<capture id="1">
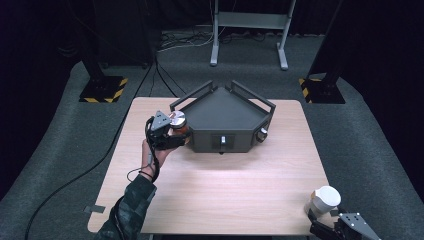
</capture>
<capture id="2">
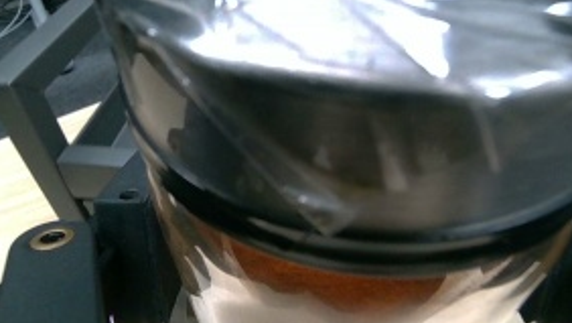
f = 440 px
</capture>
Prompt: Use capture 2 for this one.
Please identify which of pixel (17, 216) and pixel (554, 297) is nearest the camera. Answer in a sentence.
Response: Of pixel (17, 216) and pixel (554, 297), the camera is closer to pixel (554, 297).

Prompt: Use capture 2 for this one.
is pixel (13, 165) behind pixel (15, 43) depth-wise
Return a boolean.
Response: false

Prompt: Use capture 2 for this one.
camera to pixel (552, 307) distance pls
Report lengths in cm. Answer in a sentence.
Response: In camera coordinates, pixel (552, 307) has a depth of 8 cm.

